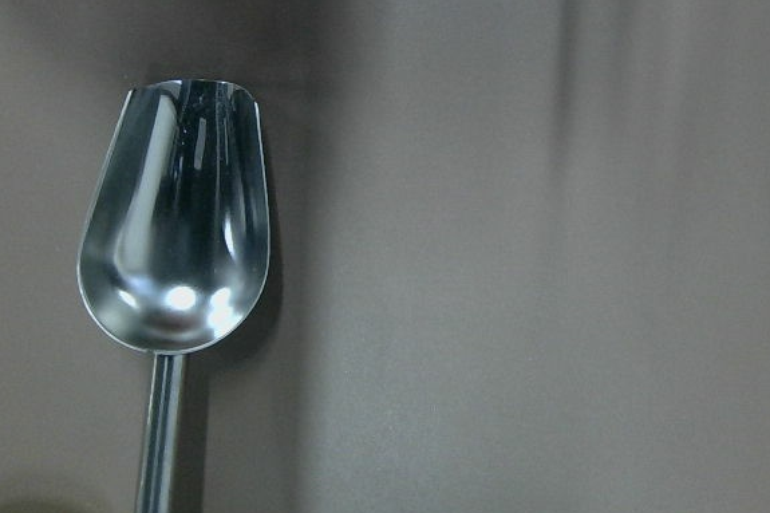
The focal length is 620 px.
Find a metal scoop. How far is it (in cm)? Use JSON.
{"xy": [174, 243], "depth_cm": 32.7}
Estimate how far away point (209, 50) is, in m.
0.35
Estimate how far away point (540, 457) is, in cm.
36.0
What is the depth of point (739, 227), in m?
0.35
